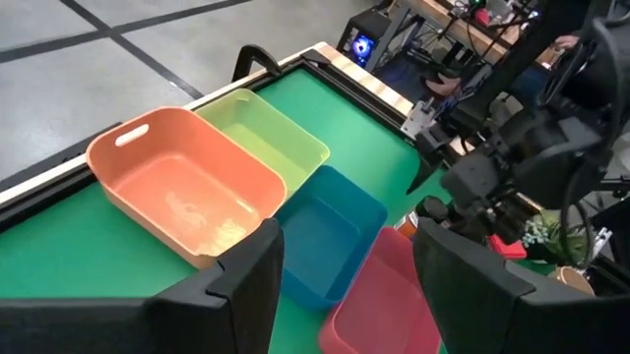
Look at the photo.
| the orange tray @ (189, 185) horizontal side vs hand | left |
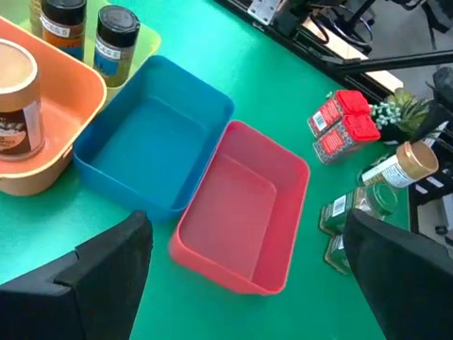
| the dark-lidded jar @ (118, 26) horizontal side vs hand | left |
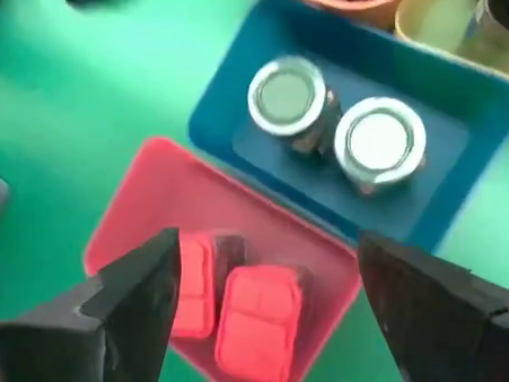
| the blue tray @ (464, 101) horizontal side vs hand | right |
